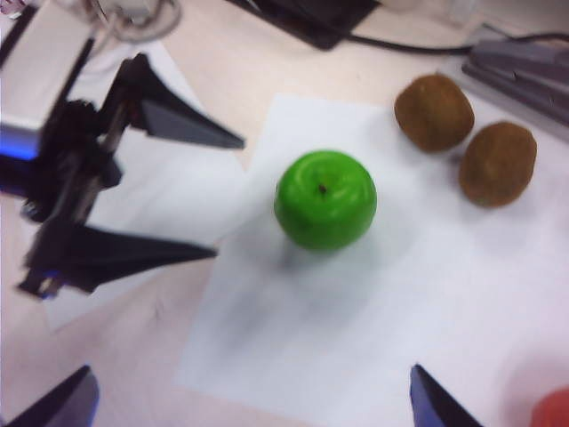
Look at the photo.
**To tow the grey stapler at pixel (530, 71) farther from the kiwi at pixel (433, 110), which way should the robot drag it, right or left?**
Right.

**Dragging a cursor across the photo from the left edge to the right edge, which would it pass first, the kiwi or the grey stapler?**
The kiwi.

